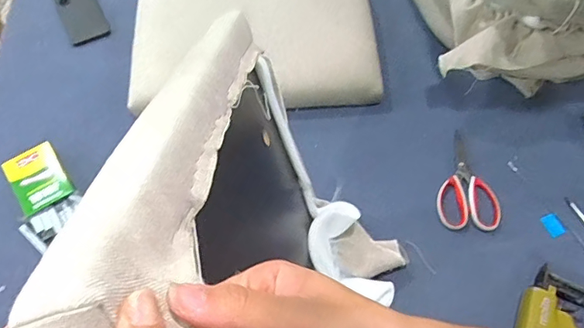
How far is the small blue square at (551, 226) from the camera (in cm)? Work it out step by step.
Edges: (546, 214), (560, 236)
Actual size ≈ 4.2 cm
Size in pixels = √((560 - 546)² + (236 - 214)²) = 26 px
Focal length ≈ 450 px
Depth = focal length × actual size / size in pixels = 450 × 4.2 / 26 = 72.7 cm
